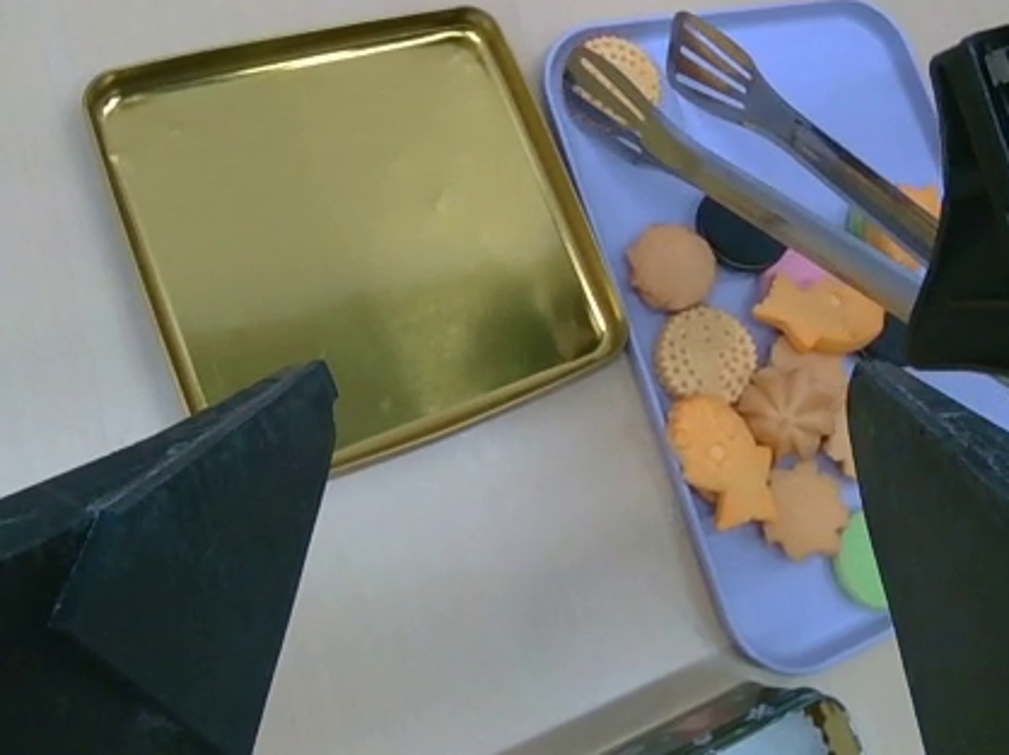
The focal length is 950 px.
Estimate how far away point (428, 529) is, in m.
0.36
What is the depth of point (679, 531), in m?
0.40
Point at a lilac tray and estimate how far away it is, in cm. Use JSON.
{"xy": [831, 56], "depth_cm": 51.2}
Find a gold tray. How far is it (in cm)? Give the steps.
Position in the image: (348, 196)
Edge pixels: (151, 297), (559, 156)
Apparent size = sqrt((559 - 151)^2 + (297 - 156)^2) = 432 px
Real size: about 17.6 cm
Depth = focal length * real size / apparent size = 950 * 17.6 / 432 = 38.7 cm
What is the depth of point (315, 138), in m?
0.39
